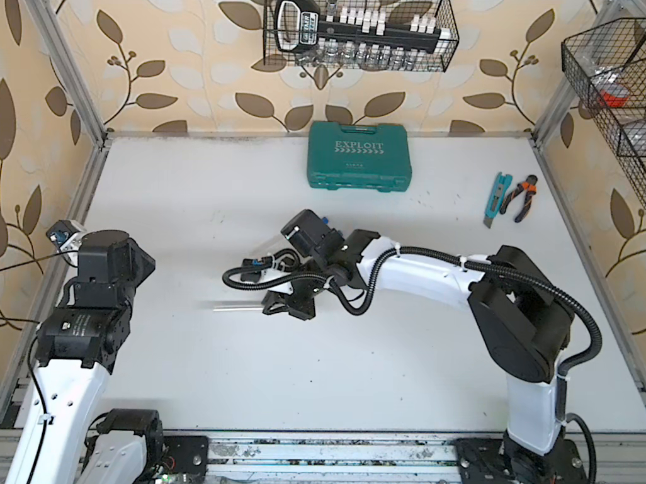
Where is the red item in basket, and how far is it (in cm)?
(615, 94), 82.1 cm
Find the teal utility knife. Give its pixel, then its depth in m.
(496, 194), 1.095 m
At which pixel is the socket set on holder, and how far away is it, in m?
(298, 18), 0.847 m
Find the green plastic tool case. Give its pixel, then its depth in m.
(376, 155), 1.125 m
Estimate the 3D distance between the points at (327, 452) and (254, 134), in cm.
77.4
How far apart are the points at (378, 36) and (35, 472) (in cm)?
78.1
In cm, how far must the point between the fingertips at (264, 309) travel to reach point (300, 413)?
18.5
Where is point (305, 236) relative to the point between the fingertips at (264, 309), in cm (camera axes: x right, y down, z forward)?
7.1, -15.1, -13.0
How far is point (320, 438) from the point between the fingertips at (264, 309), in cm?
23.2
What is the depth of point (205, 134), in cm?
124.7
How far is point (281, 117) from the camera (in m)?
1.222
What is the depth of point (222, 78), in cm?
112.6
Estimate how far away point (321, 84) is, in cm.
114.7
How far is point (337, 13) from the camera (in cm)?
83.2
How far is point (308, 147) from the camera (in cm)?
116.5
